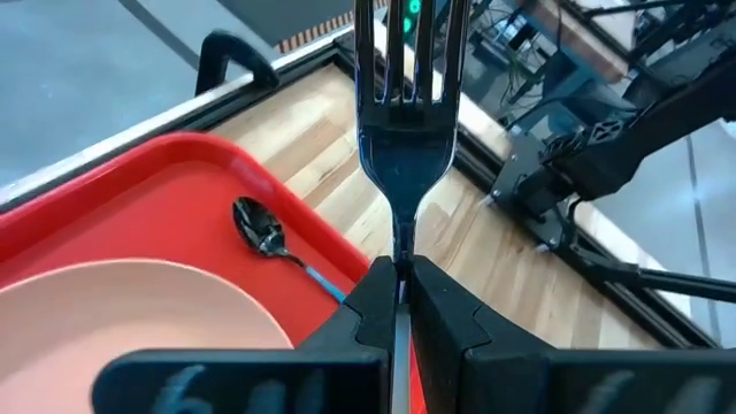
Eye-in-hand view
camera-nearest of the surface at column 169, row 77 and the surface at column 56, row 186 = surface at column 56, row 186
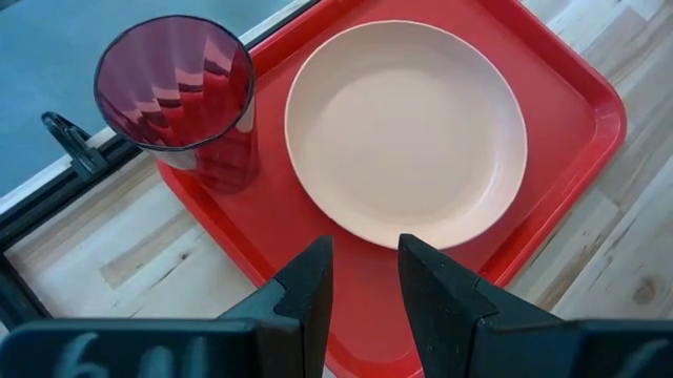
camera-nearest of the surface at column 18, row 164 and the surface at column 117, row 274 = surface at column 117, row 274
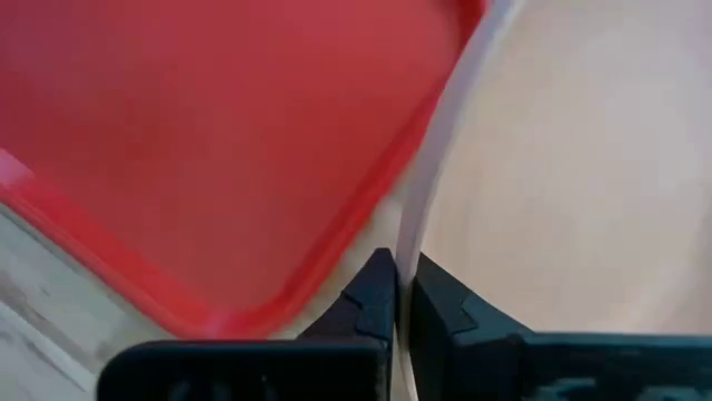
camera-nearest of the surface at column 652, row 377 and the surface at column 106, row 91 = surface at column 652, row 377
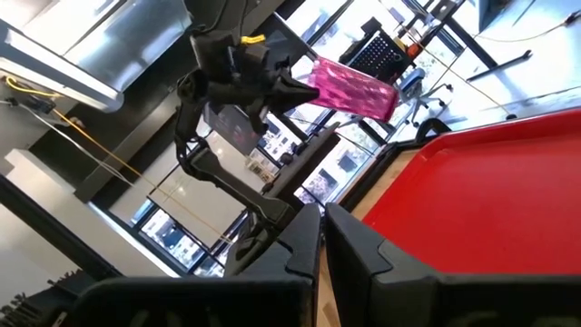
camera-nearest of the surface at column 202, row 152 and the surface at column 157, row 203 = surface at column 202, row 152
